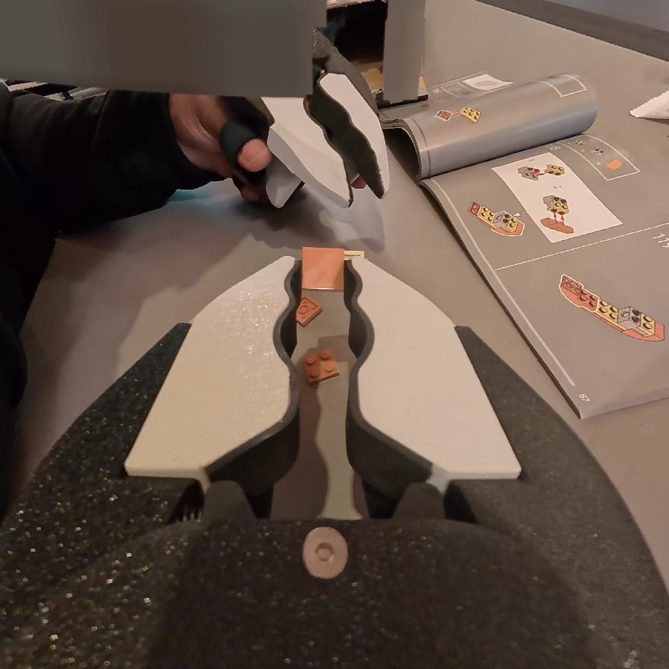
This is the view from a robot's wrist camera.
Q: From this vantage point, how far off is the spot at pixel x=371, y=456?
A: ~7.5 cm
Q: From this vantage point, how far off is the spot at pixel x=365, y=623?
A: ~4.8 cm
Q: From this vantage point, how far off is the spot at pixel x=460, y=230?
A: ~23.5 cm
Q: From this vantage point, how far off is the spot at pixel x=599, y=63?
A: ~33.6 cm
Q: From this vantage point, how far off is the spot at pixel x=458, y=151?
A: ~25.9 cm
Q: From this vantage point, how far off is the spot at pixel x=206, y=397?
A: ~7.7 cm
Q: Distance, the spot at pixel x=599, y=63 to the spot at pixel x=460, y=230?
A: ~27.2 cm
